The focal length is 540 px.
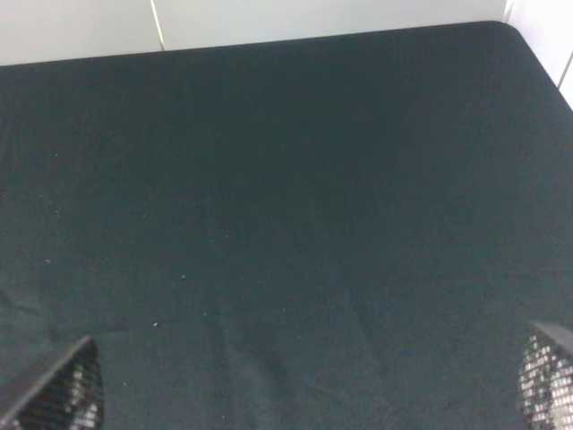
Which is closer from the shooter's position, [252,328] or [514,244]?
[252,328]

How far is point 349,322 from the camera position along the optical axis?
40.3cm

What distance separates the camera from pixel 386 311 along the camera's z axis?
40.9 centimetres

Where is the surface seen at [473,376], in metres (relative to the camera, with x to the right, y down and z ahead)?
(0.126, 0.109, 0.374)

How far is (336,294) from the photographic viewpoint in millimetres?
419

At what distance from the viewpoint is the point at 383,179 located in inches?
19.57

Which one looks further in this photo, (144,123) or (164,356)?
(144,123)

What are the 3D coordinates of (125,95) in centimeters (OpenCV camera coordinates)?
(-17.5, -13.0, 59.1)

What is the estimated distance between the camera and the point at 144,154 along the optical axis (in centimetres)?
53.0

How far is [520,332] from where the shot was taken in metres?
0.394

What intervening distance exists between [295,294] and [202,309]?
72mm

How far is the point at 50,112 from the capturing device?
0.575 m

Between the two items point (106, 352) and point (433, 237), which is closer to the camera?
point (106, 352)

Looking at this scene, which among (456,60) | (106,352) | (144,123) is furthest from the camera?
(456,60)

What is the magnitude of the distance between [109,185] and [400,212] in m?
0.264

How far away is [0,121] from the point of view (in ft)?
1.865

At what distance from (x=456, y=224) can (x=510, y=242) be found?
4.4 centimetres

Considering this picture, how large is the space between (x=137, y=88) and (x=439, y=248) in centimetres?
36.5

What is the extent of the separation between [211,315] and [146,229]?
107 millimetres

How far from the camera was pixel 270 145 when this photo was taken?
1.748 feet

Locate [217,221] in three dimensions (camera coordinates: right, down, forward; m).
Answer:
(-0.062, 0.005, 0.471)

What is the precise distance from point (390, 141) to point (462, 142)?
0.067 m

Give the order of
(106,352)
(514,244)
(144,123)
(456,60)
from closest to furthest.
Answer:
1. (106,352)
2. (514,244)
3. (144,123)
4. (456,60)
